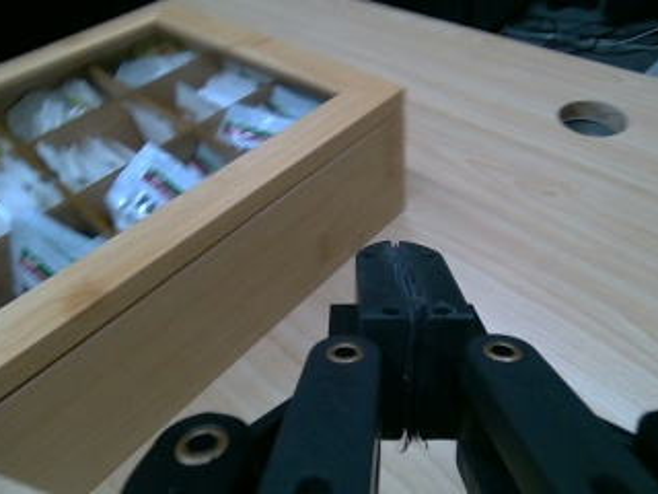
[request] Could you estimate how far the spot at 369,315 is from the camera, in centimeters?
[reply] It's about 7.8 centimeters away.
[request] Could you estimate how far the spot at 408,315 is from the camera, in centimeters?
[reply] It's about 7.8 centimeters away.
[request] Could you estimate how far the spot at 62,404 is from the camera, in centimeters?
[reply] It's about 16.6 centimeters away.
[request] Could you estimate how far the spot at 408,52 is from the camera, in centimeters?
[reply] It's about 42.9 centimeters away.
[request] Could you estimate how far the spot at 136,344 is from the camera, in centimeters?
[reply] It's about 17.8 centimeters away.
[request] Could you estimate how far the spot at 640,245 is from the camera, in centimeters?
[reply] It's about 24.5 centimeters away.
